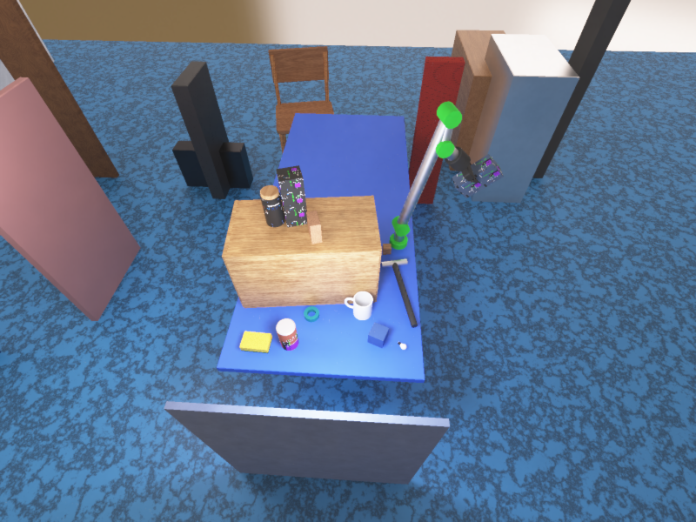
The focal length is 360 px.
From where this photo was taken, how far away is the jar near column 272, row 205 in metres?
The depth is 1.19 meters.
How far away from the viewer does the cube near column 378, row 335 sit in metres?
Roughly 1.27 meters from the viewpoint.
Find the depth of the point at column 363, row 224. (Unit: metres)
Its depth is about 1.28 meters.
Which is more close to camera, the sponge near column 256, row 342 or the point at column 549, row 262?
It looks like the sponge near column 256, row 342 is nearer.
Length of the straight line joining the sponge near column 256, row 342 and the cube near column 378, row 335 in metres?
About 0.44 meters.
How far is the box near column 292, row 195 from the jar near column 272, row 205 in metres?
Close to 0.08 meters.
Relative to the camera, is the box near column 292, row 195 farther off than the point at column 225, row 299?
No.
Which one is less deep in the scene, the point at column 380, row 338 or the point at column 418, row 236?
The point at column 380, row 338, it seems.
